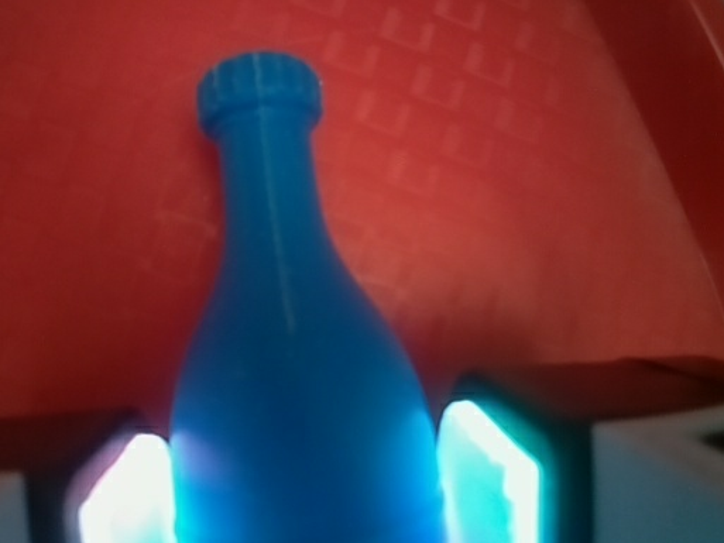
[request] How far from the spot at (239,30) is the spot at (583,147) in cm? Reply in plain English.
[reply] The spot at (583,147) and the spot at (239,30) sit about 6.5 cm from each other.
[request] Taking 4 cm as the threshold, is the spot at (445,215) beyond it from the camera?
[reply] Yes
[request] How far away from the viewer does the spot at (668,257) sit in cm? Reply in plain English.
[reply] The depth of the spot at (668,257) is 9.3 cm.
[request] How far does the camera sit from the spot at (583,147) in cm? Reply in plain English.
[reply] The distance between the camera and the spot at (583,147) comes out to 8.9 cm.
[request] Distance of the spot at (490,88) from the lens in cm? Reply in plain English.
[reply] The estimated depth of the spot at (490,88) from the camera is 8.5 cm.
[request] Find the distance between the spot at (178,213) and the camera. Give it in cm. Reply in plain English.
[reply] The z-distance from the camera to the spot at (178,213) is 7.2 cm.
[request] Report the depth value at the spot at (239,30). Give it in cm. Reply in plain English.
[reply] The distance between the camera and the spot at (239,30) comes out to 7.6 cm.
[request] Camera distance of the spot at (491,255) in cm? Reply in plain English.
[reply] The range from the camera to the spot at (491,255) is 8.4 cm.
